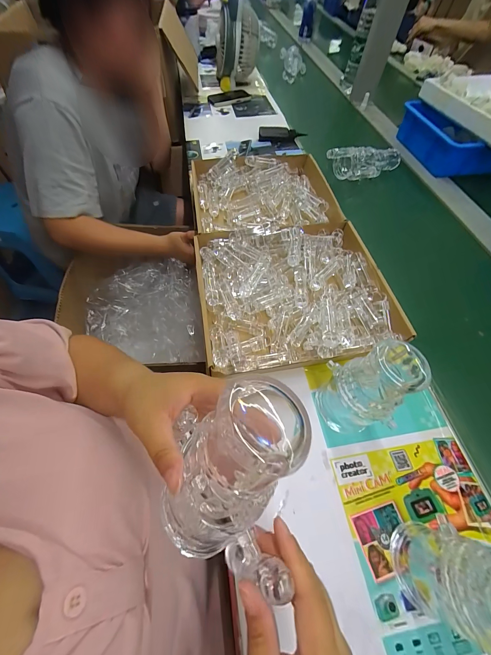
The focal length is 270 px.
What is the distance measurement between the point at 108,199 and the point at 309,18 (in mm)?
1678

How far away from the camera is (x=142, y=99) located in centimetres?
76.6

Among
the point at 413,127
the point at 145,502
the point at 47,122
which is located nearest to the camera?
the point at 145,502

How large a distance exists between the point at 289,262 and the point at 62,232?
51.5 cm

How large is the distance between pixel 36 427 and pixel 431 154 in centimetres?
105.3

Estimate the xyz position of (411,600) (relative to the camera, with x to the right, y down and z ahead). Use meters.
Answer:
(0.178, 0.291, 0.318)

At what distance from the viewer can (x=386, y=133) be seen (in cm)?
107.1

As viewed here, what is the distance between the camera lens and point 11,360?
0.742 feet

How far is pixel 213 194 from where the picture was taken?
2.063 feet

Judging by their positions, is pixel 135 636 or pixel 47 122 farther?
pixel 47 122

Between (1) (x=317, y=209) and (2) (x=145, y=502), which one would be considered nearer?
(2) (x=145, y=502)

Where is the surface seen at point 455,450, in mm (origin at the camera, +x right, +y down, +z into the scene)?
(286, 164, 386)

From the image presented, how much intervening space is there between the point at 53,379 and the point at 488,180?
1.194m

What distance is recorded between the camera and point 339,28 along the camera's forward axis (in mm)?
1751

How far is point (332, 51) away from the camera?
1.777 meters

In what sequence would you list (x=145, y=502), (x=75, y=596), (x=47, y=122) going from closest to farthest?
1. (x=75, y=596)
2. (x=145, y=502)
3. (x=47, y=122)

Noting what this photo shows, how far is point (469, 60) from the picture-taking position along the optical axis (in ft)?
4.724

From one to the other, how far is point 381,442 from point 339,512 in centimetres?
10.8

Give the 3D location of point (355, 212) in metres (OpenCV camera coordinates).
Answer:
(0.317, -0.343, 0.763)

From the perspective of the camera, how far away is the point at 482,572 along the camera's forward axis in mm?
238

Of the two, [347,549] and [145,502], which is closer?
[145,502]

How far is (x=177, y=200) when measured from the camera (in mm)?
1025

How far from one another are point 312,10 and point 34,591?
90.42 inches
